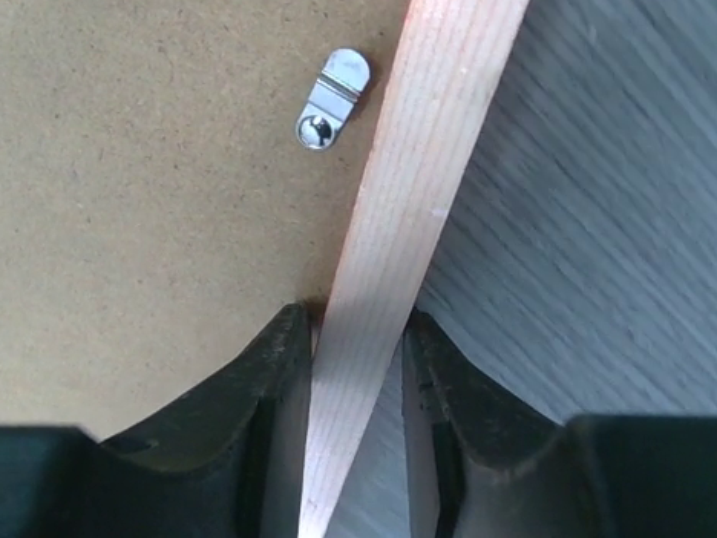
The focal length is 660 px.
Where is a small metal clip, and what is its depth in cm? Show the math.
Position in the image: (343, 75)
Edge pixels: (307, 146), (357, 53)
Span in pixels = sqrt((357 - 307)^2 + (146 - 53)^2) = 106 px
Physical span ≈ 2.1 cm
Depth = focal length * physical span / span in pixels = 660 * 2.1 / 106 = 13.1 cm
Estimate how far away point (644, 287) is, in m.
0.134
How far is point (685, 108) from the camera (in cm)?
11.3
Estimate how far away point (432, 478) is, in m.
0.083
